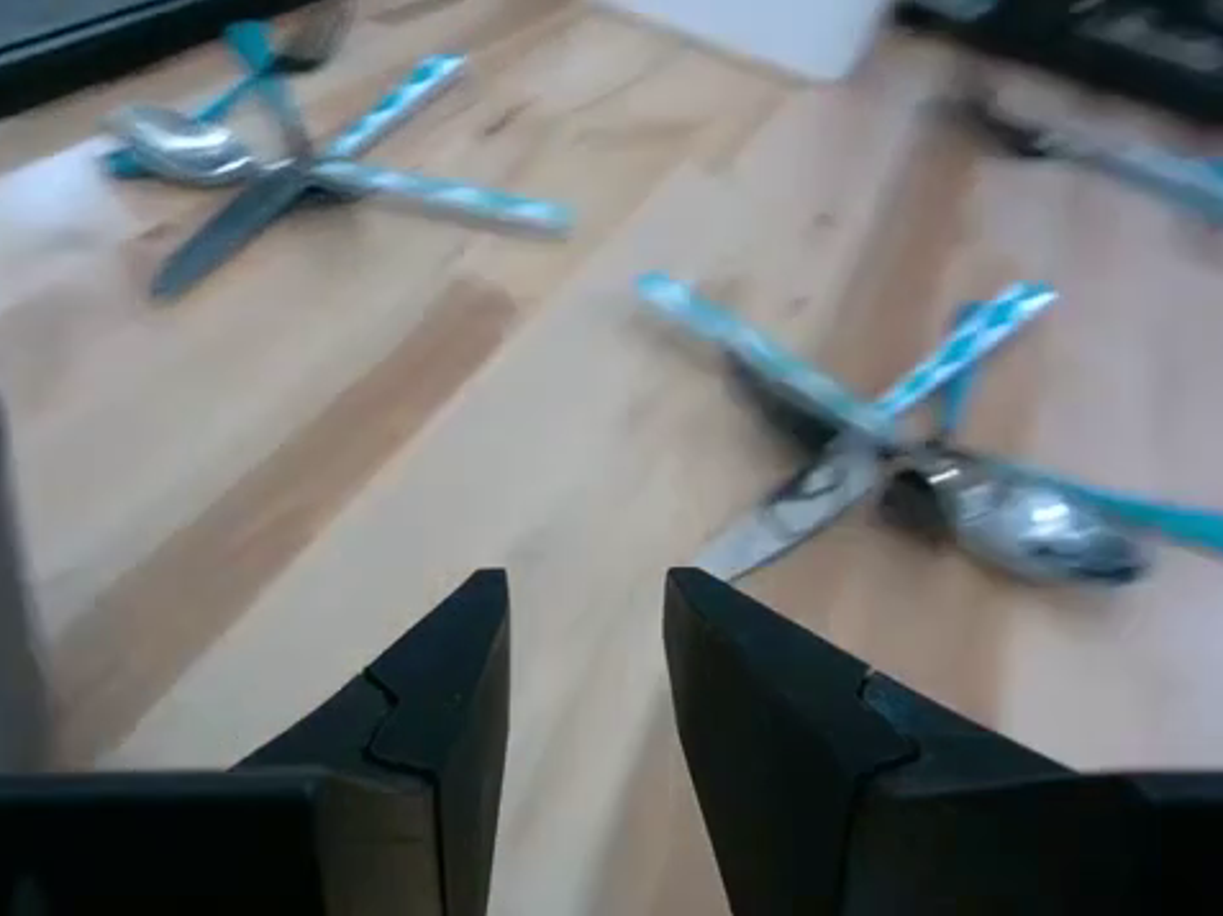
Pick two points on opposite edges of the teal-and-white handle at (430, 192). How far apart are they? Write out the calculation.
Real size ≈ 10.4 cm
Edge pixels: (314, 168), (570, 221)
Size in pixels = √((570 - 314)² + (221 - 168)²) = 261 px
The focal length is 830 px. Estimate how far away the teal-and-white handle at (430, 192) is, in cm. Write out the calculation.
Distance from the camera = focal length × real size / size in pixels = 830 × 10.4 / 261 = 33.1 cm
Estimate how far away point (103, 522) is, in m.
0.213
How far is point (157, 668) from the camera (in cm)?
18.9
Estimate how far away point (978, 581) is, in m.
0.245
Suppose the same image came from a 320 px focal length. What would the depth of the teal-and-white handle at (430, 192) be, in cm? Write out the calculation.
Distance from the camera = focal length × real size / size in pixels = 320 × 10.4 / 261 = 12.8 cm
